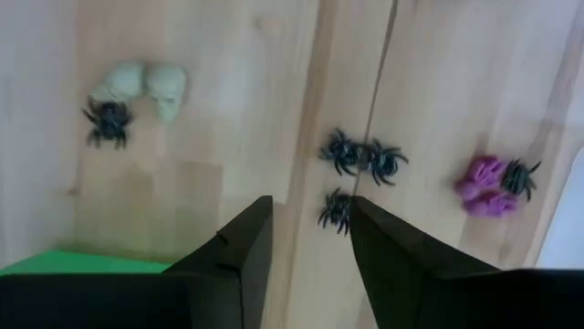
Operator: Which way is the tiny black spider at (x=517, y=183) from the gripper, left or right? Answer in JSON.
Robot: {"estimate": "right"}
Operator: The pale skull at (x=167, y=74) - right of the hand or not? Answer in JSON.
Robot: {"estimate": false}
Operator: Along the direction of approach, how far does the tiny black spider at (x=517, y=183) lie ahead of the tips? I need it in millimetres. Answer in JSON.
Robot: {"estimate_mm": 92}
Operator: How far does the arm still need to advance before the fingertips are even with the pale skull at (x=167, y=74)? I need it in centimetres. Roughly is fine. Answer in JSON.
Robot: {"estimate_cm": 7}
